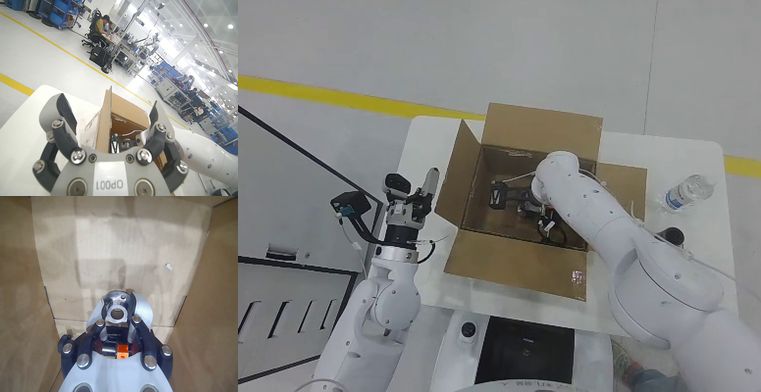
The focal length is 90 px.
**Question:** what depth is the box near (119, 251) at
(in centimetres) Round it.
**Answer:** About 12 centimetres.

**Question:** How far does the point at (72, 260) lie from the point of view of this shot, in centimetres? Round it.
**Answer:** About 12 centimetres.

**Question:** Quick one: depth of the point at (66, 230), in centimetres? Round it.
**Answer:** About 11 centimetres.

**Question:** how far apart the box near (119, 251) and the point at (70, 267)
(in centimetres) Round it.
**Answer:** About 7 centimetres.

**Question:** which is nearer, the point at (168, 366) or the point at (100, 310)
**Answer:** The point at (168, 366).

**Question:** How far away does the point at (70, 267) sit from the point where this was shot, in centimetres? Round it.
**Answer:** About 12 centimetres.

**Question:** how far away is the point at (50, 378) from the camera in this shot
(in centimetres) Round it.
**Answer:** About 16 centimetres.

